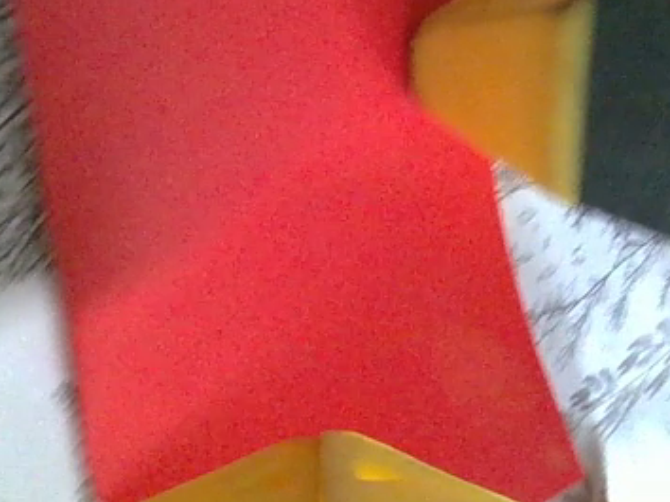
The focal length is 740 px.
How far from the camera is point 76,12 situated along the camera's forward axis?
0.318 feet

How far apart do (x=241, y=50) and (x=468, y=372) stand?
0.339 feet

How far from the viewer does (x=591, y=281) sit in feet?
0.716

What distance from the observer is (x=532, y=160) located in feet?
0.405

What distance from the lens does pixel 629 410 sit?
26.9cm

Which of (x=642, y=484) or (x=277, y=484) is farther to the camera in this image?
(x=642, y=484)

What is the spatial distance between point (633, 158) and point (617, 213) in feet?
0.033

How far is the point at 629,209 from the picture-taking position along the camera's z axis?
12.2cm

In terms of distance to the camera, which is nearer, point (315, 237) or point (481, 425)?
point (315, 237)

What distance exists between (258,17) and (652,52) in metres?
0.060

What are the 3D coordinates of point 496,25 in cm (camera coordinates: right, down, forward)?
(2.6, -3.7, 11.9)

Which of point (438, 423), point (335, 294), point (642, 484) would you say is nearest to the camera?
point (335, 294)

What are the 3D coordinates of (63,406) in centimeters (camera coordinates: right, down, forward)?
(-4.3, 2.5, 11.7)

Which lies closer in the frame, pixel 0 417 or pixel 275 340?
pixel 0 417

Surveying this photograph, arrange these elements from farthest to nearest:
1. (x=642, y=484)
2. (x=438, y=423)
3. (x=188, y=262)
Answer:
(x=642, y=484) → (x=438, y=423) → (x=188, y=262)

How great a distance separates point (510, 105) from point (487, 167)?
0.042 m

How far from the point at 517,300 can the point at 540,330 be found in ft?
0.088

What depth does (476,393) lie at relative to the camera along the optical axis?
0.189 meters

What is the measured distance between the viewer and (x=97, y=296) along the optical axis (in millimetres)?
114

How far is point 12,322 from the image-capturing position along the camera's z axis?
106 millimetres

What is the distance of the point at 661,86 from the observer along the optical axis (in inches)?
4.36

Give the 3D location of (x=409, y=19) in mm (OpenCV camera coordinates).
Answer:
(14, -43, 137)

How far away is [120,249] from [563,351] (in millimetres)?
151
